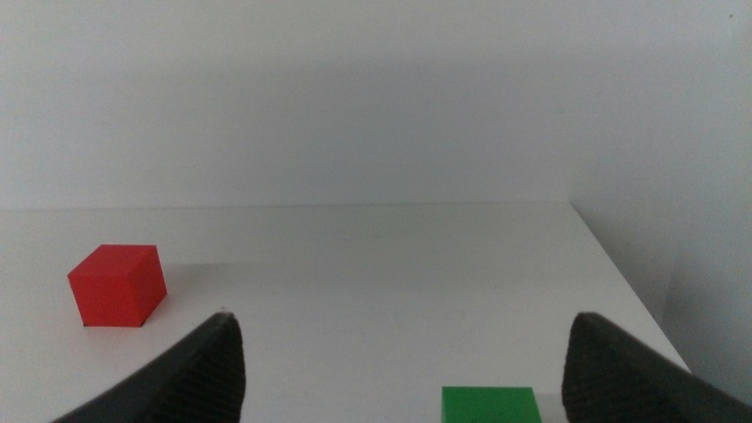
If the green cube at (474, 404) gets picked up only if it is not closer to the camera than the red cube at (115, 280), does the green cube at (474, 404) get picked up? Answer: No
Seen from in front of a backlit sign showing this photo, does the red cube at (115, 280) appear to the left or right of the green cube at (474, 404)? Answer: Left
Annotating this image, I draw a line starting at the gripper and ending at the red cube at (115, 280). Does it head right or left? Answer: Left
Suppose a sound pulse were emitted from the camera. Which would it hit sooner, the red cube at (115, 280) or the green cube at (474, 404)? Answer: The green cube
